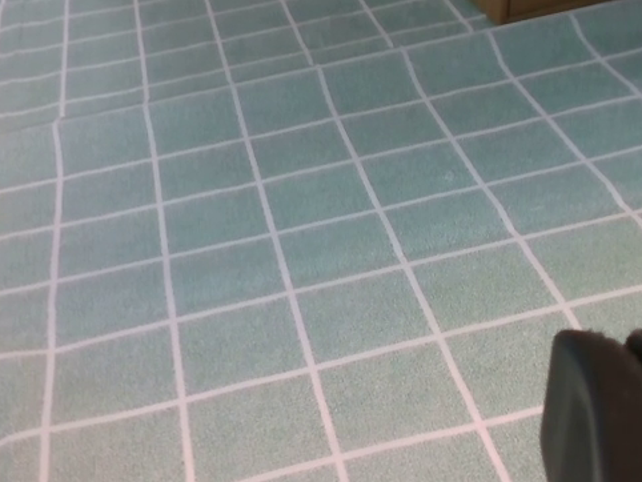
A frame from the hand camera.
which is nearer, the spot at (319, 181) or the spot at (89, 350)
the spot at (89, 350)
What distance separates the spot at (464, 366) from the camera? [mm] No need to be exact.
292 millimeters
Report the depth value at the spot at (271, 250). [mm] No need to be exact.
353 millimeters
Depth of the spot at (64, 462) from the viewer? [mm] No need to be exact.
281 millimeters
Depth estimate for the spot at (509, 111), please. [mm] No need to be exact.
412 millimeters
Give me the range from the camera to the spot at (75, 365). [mm] No need to be exact.
315 millimeters
